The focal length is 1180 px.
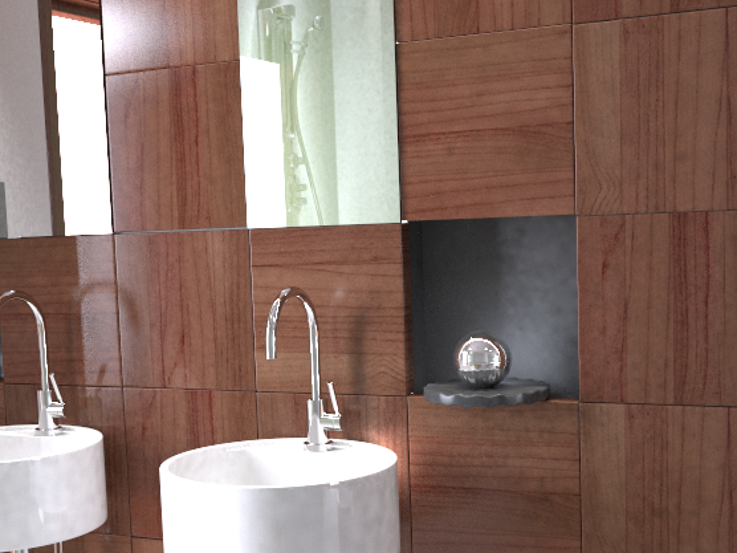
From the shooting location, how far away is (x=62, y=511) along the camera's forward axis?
2161mm

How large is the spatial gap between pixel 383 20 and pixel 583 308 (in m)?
0.62

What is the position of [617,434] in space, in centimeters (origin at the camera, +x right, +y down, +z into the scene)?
(42, 27, 201)

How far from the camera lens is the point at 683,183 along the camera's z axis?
6.39ft

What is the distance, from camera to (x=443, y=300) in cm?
224

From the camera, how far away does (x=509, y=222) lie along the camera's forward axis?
7.16 ft

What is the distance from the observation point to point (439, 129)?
82.9 inches

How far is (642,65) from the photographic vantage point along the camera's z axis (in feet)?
6.44

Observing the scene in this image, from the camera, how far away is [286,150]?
2220 mm

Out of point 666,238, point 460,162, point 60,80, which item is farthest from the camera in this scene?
point 60,80

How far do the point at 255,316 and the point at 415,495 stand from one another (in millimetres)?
462

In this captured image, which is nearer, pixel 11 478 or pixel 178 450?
pixel 11 478

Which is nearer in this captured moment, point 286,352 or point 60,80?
point 286,352

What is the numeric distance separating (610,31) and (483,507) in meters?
0.85

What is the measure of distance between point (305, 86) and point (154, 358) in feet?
2.08

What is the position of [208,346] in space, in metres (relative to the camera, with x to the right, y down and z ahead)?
(-0.32, 0.14, 2.32)

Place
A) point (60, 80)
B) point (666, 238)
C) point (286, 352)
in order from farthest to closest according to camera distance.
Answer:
point (60, 80) > point (286, 352) > point (666, 238)

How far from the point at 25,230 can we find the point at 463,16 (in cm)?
104

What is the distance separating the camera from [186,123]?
2.31 m

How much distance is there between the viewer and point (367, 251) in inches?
85.6

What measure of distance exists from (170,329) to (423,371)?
20.5 inches

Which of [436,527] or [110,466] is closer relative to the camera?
[436,527]

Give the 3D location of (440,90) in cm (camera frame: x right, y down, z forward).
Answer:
(13, -33, 210)
